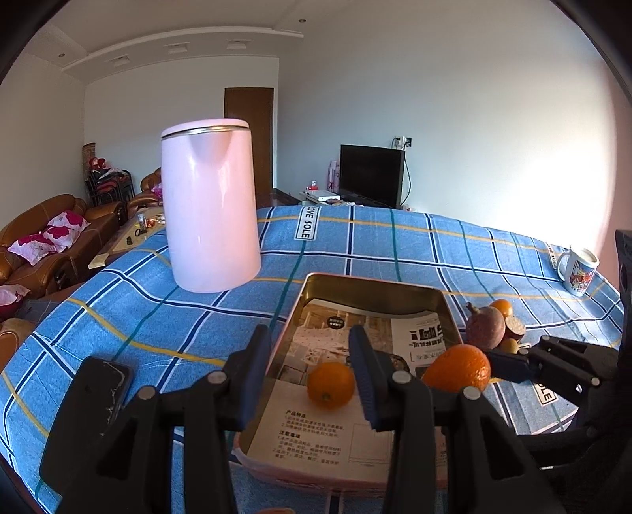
- what depth is the large orange at 458,368 at
Answer in millimeters.
- About 105 mm
- Let me know whether the tall pink kettle at 209,206 is farther from the camera than 120 mm. Return a boolean.
- True
- How much farther from the camera is the pink tin tray at 379,283 than the small orange at 331,384, in millimeters?
- About 102 mm
- Calculate the distance from the purple fruit at 485,326 to the small orange at 331,384. Answer in millimeters.
- About 172 mm
